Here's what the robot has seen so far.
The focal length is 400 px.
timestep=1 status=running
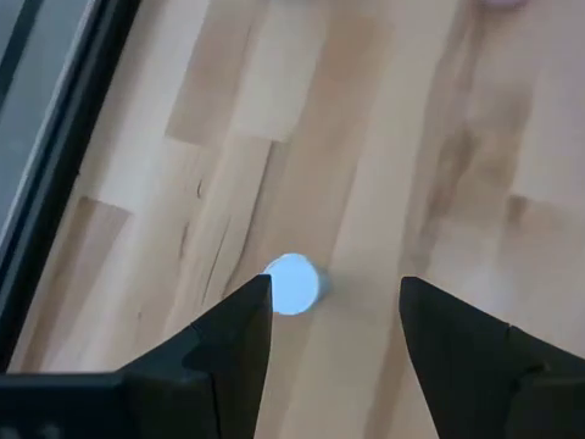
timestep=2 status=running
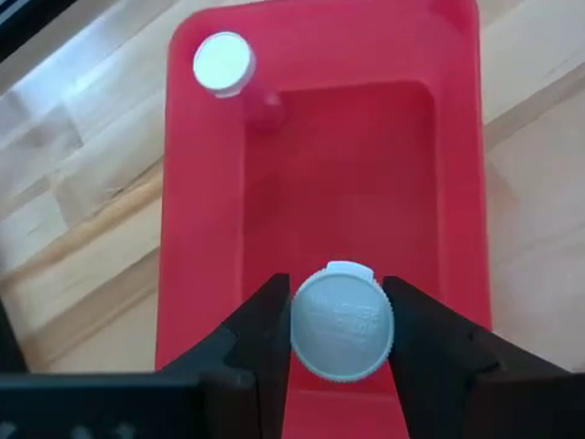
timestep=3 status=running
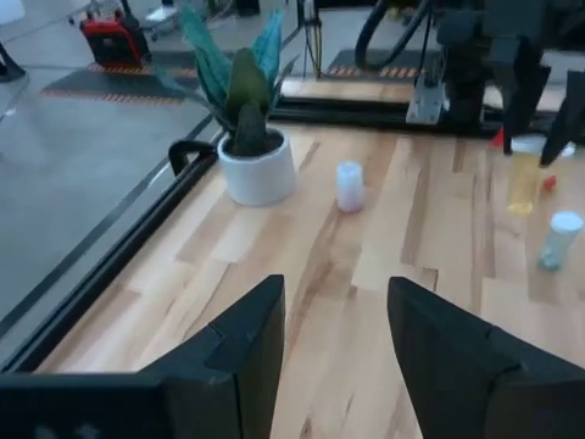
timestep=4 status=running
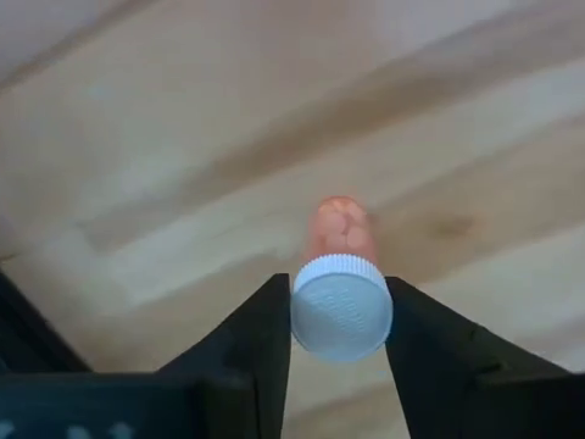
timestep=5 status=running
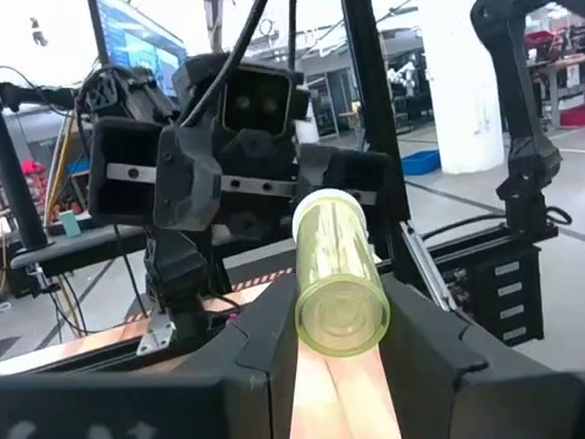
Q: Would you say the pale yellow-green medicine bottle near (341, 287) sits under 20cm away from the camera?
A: Yes.
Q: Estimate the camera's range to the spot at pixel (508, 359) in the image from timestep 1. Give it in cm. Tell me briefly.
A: About 6.1cm from the camera.
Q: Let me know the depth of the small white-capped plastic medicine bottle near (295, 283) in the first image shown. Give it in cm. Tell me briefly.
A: Maybe 17.2cm.
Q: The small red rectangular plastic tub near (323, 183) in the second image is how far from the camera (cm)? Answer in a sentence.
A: It's roughly 21.7cm from the lens.
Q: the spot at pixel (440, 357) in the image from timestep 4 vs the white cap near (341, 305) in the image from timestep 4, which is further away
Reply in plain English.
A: Probably the white cap near (341, 305) in the image from timestep 4.
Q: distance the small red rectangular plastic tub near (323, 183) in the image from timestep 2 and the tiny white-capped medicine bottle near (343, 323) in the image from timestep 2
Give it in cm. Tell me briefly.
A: Approximately 13.1cm.
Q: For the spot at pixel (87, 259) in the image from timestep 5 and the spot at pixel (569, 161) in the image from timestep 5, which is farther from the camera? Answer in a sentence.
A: It would be the spot at pixel (569, 161) in the image from timestep 5.
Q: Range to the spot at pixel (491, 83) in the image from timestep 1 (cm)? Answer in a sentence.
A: I'd say 23.0cm.
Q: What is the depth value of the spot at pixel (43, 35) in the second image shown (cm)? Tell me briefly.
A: 28.1cm.
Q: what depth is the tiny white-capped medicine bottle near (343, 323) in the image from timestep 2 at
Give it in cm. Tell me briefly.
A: Maybe 9.4cm.
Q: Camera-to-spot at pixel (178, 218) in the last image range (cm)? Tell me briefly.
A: Approximately 21.9cm.
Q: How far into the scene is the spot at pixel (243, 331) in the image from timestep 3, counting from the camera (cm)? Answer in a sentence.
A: The depth is 7.2cm.
